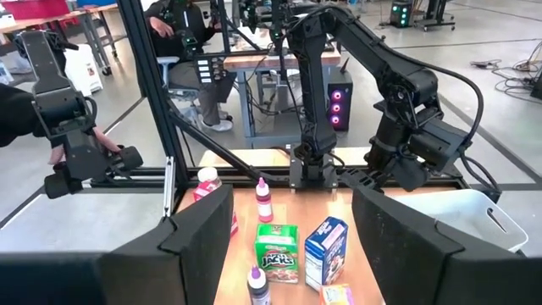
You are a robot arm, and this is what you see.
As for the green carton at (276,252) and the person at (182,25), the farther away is the person.
